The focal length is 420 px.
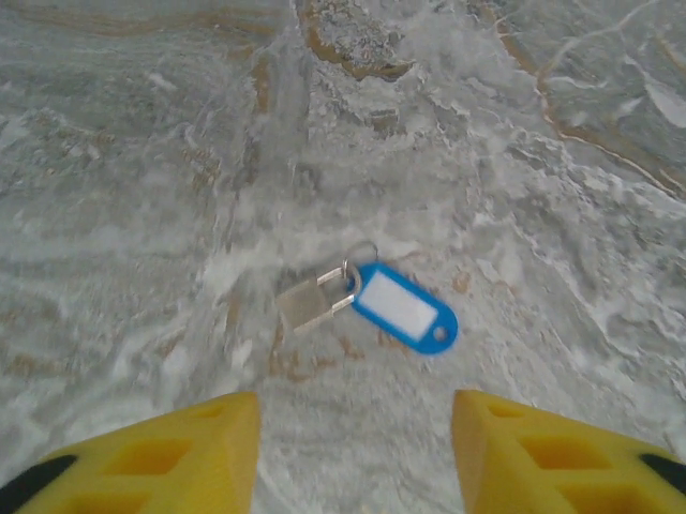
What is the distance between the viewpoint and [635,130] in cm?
17.9

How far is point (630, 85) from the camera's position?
180 mm

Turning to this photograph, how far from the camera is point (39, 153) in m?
0.16

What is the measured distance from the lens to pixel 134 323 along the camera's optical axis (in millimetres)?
164

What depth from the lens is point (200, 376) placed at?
16.5cm

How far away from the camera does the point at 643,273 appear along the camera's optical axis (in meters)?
0.18

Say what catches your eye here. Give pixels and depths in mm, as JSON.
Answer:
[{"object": "blue key tag", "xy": [404, 310], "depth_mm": 170}]

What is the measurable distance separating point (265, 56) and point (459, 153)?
0.09 metres

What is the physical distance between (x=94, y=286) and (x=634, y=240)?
0.22m

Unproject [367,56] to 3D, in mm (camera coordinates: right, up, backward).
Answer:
(8, 83, -173)

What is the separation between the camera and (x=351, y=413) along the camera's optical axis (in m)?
0.17

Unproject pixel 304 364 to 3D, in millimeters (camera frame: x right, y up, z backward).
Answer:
(-17, -43, -168)

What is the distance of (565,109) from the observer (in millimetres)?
178

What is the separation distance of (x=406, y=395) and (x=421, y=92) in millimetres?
125

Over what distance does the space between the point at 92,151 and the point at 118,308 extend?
0.207ft
